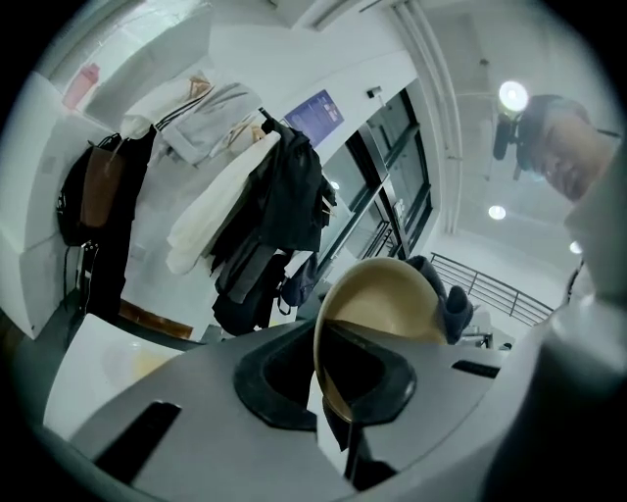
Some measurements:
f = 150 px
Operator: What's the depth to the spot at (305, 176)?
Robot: around 0.60 meters
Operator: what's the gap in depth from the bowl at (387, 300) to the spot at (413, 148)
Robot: around 2.27 meters
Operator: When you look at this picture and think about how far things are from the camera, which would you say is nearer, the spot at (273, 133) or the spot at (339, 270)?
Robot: the spot at (273, 133)
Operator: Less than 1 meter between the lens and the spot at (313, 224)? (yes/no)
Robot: yes
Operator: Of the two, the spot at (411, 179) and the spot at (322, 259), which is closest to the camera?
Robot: the spot at (322, 259)
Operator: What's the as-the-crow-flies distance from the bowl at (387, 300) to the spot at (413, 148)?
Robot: around 3.68 meters
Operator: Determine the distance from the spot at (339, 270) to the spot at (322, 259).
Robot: around 0.41 meters
